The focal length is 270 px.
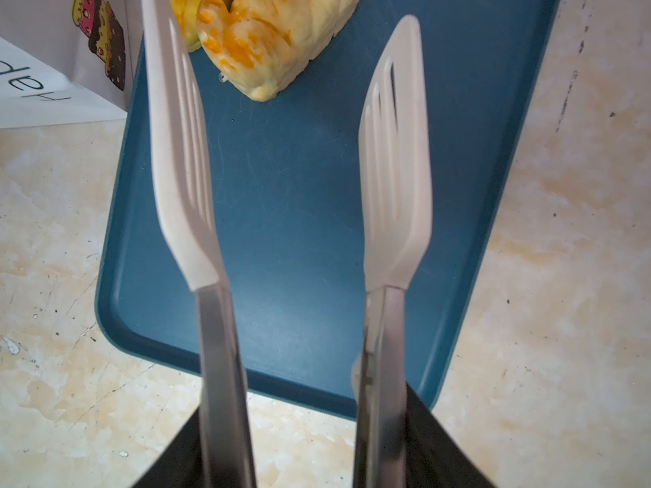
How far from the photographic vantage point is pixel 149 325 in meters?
0.211

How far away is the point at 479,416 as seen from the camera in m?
0.229

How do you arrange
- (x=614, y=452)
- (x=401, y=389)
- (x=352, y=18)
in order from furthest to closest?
1. (x=614, y=452)
2. (x=352, y=18)
3. (x=401, y=389)

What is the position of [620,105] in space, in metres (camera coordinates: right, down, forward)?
(0.212, -0.094, 0.211)

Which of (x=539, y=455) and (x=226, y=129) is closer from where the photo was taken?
(x=226, y=129)

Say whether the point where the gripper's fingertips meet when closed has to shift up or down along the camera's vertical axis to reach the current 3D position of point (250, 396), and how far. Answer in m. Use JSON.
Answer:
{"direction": "down", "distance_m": 0.068}

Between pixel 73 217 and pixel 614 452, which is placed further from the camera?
pixel 614 452

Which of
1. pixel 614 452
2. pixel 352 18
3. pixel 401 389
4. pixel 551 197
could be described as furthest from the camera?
pixel 614 452

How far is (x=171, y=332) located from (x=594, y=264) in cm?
32.9

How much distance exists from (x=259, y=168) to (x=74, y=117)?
0.138 m

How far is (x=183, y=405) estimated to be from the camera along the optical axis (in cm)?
22.1

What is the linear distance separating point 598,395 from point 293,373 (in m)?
0.239

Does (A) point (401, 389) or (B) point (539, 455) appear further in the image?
(B) point (539, 455)

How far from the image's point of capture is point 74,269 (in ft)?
0.681

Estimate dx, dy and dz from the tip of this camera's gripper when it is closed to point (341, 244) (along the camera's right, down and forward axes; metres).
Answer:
(0.019, -0.048, 0.112)

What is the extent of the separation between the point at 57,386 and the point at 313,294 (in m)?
0.228

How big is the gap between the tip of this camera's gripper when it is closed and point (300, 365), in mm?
129

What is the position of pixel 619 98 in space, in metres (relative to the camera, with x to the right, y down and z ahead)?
(0.211, -0.099, 0.210)

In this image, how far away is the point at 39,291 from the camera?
0.208 m

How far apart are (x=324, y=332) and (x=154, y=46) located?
190 millimetres

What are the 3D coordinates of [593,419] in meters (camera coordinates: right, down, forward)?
(0.210, 0.129, 0.233)

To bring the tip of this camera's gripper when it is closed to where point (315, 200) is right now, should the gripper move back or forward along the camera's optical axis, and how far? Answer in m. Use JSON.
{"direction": "forward", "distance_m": 0.108}

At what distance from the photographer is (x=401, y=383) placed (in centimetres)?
7.6

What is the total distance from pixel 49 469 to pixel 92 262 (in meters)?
0.175

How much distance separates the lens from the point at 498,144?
20.4 centimetres

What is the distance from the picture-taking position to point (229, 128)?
19.6 centimetres

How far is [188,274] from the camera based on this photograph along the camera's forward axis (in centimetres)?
6.5
